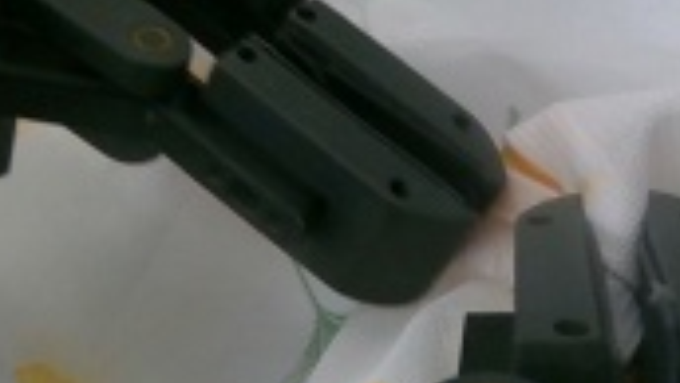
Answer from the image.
Camera distance of the spot at pixel (523, 73)? Round it. Reply in plain English.
0.20m.
how far between the spot at pixel (622, 321) and the spot at pixel (207, 298)
Round it. Reply in plain English.
approx 0.15m
Work out whether the spot at pixel (670, 341) or the spot at pixel (543, 215) is the more distant one. Reply in plain English.
It would be the spot at pixel (543, 215).
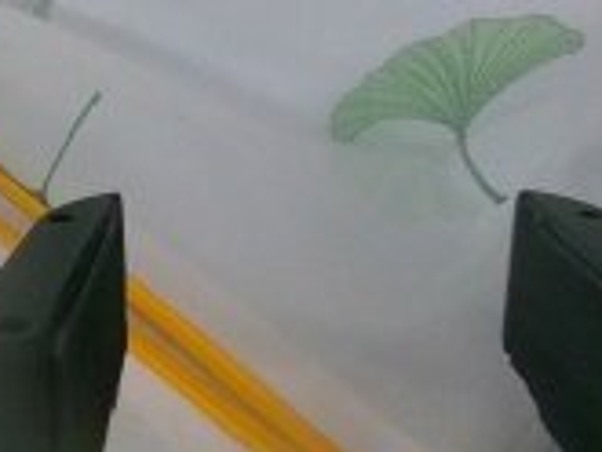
Camera distance of the spot at pixel (596, 402)? Round it. Reply in plain English.
0.08m.
how far between the spot at pixel (187, 45) and the spot at pixel (461, 169)
Round it. Reply in plain English.
approx 0.09m
Work out whether the spot at pixel (38, 373) or the spot at pixel (461, 169) is the more distant one. Reply in plain English.
It would be the spot at pixel (461, 169).
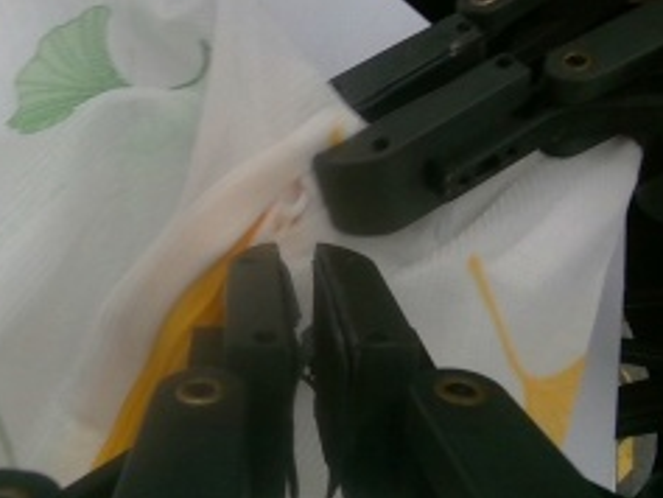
Camera distance of the spot at pixel (99, 99)? Round it. Reply in plain English.
0.16m.
how far between the spot at pixel (166, 493) and the spot at pixel (46, 261)
Round it. Reply in plain English.
approx 0.10m
Work out whether the spot at pixel (348, 121) or the spot at pixel (166, 493) is the more distant one. Reply in plain English.
It would be the spot at pixel (348, 121).
